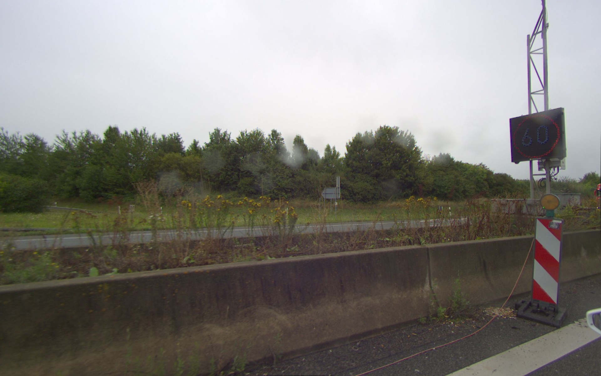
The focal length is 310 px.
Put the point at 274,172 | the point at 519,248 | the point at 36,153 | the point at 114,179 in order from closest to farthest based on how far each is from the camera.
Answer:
the point at 519,248
the point at 274,172
the point at 114,179
the point at 36,153

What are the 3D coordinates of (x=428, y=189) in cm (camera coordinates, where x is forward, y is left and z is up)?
(4844, -1978, 12)

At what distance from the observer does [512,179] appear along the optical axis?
173 ft

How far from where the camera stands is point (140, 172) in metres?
45.4

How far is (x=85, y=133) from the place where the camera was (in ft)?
167

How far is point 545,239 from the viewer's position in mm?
3919

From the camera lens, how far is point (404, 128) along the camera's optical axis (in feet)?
162

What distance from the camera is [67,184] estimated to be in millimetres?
47140

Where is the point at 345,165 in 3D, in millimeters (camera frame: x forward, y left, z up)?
(47967, -6697, 3635)

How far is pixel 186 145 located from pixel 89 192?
1600 cm

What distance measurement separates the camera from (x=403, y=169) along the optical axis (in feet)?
149

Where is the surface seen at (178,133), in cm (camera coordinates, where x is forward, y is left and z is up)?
(5923, 2387, 1054)

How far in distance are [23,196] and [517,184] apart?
70.2m

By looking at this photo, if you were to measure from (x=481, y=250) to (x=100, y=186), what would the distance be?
175ft

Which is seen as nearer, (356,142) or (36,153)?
(356,142)

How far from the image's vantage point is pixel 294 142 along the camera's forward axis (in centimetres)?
4955

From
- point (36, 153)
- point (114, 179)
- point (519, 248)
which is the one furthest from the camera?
point (36, 153)

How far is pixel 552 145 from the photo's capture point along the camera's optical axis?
23.0 feet

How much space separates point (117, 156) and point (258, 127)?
69.9 ft

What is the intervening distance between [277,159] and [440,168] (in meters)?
26.3

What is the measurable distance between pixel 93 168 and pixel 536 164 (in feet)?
177

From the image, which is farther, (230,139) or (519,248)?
(230,139)

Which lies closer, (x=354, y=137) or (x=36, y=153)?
(x=354, y=137)
